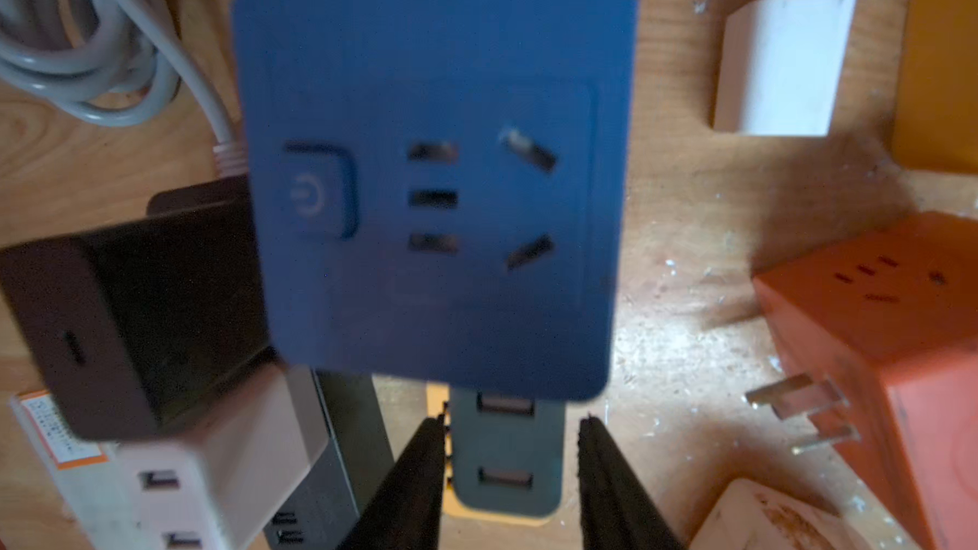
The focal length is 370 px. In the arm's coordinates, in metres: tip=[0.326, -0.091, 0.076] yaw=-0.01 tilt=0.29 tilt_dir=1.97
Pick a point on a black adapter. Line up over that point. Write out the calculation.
Black adapter: pixel (128, 323)
Spot straight below the gripper: (504, 433)
Gap right in the picture: about -0.082 m
Gap up in the picture: about 0.032 m
Picture right, in the arm's axes = (cos(yaw), sin(yaw)) = (cos(-0.01), sin(-0.01)) = (1.000, -0.010)
Picture up, in the arm's axes = (-sin(yaw), cos(yaw)) = (0.010, 1.000)
Move = gap right * picture right + gap up * picture up = -0.082 * (1.000, -0.010) + 0.032 * (0.010, 1.000) = (-0.082, 0.033) m
Goal = tip + move = (0.326, -0.091) + (-0.082, 0.033) = (0.244, -0.058) m
Length of the move = sqrt((-0.082)^2 + 0.033^2) = 0.088 m
Lined up to begin with (within 0.02 m)? 0.088 >= 0.02, so no
